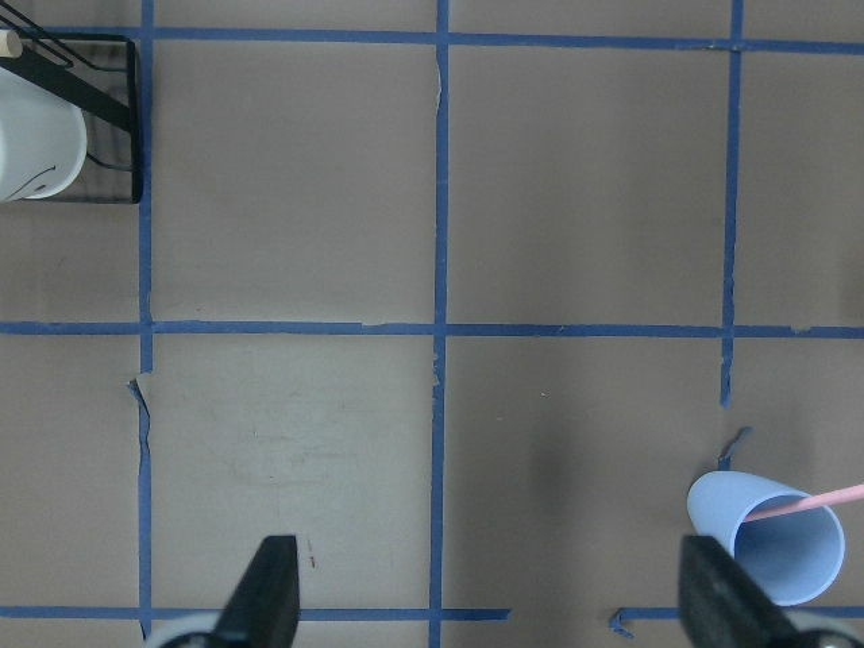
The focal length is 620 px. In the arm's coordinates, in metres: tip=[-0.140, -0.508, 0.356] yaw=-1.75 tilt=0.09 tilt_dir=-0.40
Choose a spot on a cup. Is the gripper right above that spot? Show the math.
Cup: pixel (793, 552)
Going straight down, the gripper lands at: (442, 387)
Offset right in the image ≈ 0.255 m
Offset up in the image ≈ -0.118 m
Image right, in the arm's axes = (cos(yaw), sin(yaw)) = (cos(-1.75), sin(-1.75)) = (-0.178, -0.984)
Image up, in the arm's axes = (-sin(yaw), cos(yaw)) = (0.984, -0.178)
Move = offset right × image right + offset up × image up = 0.255 × (-0.178, -0.984) + (-0.118) × (0.984, -0.178) = (-0.162, -0.230) m
Goal = tip + move = (-0.140, -0.508) + (-0.162, -0.230) = (-0.302, -0.738) m
Distance to move = √((-0.162)² + (-0.230)²) = 0.281 m
Lined up (within 0.02 m)? 0.281 ≥ 0.02, so no
